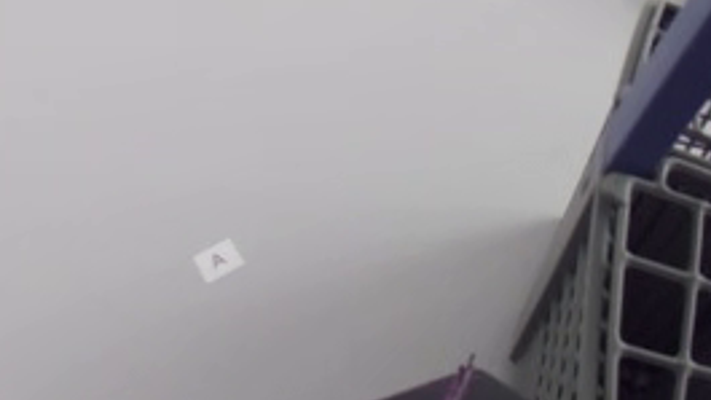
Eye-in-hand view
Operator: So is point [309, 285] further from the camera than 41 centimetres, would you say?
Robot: no
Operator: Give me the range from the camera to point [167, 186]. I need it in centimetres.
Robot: 27.5 centimetres
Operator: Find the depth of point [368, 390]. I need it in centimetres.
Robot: 21.9 centimetres
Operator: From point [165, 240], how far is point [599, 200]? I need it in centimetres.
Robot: 19.2 centimetres
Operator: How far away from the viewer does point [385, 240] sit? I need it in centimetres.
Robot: 25.8 centimetres
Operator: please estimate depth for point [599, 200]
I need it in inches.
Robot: 4.9 inches
